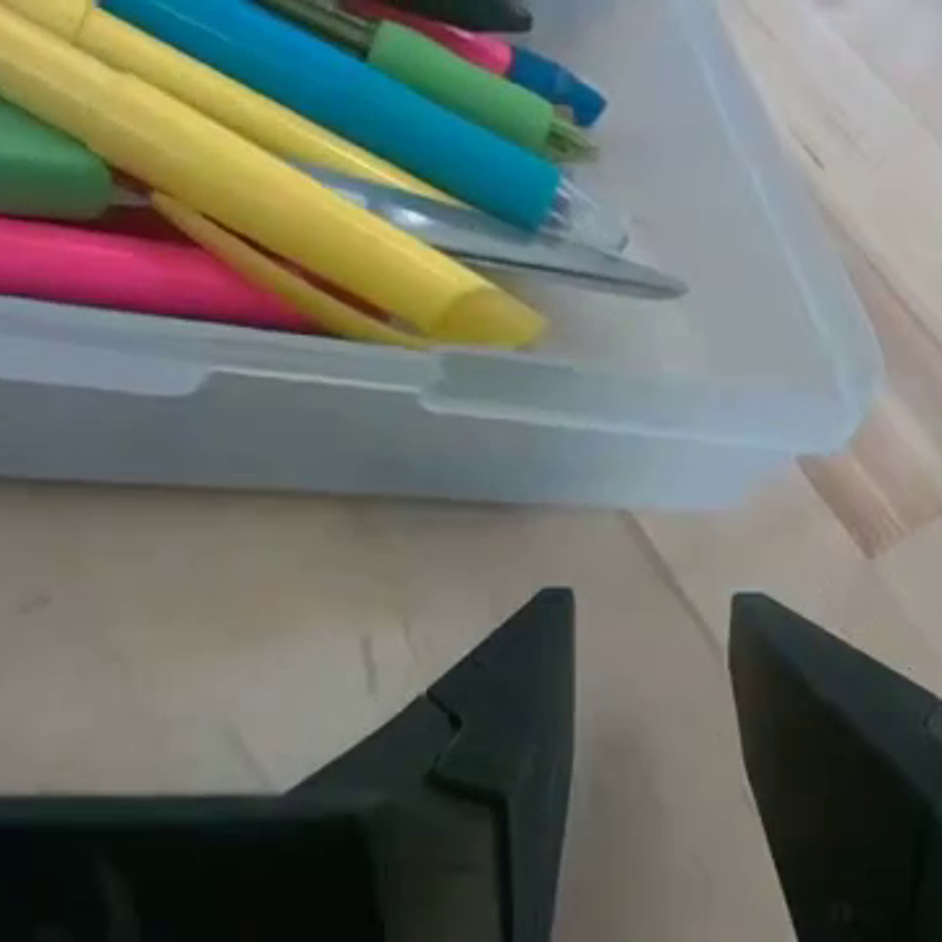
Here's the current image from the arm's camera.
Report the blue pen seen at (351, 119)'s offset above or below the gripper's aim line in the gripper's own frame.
up: 6.1 cm
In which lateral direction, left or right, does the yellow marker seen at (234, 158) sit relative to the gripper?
left
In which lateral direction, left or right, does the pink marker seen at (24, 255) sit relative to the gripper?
left
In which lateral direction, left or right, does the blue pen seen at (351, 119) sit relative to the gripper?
left
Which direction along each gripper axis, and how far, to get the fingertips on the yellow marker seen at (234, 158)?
left: 5.1 cm, up: 5.6 cm and forward: 1.1 cm
